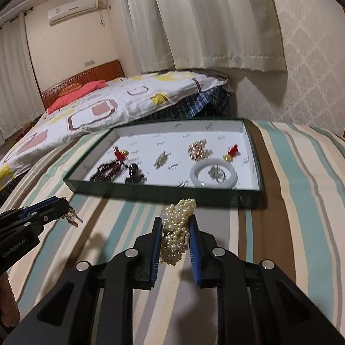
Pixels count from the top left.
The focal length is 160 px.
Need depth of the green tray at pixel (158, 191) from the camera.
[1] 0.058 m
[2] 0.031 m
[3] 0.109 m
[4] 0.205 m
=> 4
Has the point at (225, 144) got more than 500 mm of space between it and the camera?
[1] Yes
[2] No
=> 2
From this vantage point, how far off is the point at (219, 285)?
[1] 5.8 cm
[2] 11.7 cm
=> 1
